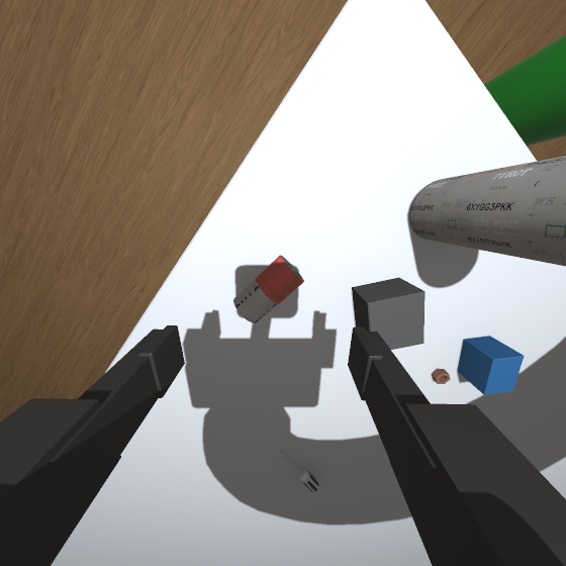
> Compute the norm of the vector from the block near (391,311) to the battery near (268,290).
109 mm
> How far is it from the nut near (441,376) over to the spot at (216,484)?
354 mm
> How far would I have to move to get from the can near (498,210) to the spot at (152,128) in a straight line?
935 mm
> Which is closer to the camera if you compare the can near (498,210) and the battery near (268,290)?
The can
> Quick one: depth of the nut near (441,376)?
251 mm
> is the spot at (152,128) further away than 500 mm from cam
Yes
